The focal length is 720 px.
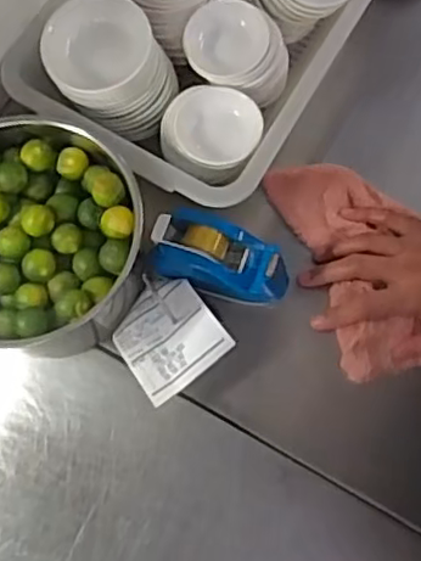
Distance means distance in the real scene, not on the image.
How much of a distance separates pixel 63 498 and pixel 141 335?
14.1cm

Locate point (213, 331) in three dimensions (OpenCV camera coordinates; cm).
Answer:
(0.3, 4.0, 58.3)

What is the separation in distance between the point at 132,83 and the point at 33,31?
0.099 metres

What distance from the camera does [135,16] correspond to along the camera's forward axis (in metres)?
0.583

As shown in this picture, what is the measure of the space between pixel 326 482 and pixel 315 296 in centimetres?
15.2

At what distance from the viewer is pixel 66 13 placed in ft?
1.900

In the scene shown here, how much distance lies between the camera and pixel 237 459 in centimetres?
60.5

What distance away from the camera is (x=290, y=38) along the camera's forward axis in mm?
667

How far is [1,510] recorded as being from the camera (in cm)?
60.1

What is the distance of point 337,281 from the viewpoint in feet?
2.016

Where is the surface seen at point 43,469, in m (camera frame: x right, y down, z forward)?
(-0.133, 0.150, 0.608)

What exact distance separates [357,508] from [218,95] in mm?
355

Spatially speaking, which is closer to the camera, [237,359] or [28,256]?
[28,256]

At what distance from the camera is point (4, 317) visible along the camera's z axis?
553 mm

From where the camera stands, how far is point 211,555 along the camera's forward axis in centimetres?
58.7

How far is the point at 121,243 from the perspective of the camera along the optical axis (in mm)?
550

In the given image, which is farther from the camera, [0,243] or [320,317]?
[320,317]

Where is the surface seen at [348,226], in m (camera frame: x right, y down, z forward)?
(0.122, -0.047, 0.629)

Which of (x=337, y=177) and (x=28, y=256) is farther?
(x=337, y=177)

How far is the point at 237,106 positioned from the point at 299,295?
172 millimetres

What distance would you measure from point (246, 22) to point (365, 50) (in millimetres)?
152
